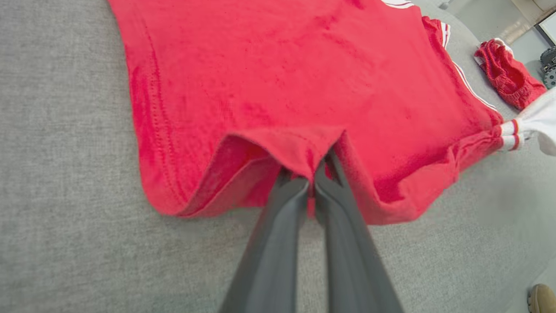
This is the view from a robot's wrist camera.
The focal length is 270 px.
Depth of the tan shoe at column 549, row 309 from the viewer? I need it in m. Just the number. 0.670
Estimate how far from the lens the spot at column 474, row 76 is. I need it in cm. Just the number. 38.5
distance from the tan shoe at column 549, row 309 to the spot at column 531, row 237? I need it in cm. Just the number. 67.0
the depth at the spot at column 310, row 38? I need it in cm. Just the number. 24.5
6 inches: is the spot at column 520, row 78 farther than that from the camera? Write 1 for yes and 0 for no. 1
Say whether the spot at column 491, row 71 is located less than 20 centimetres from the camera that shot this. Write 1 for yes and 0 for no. 0
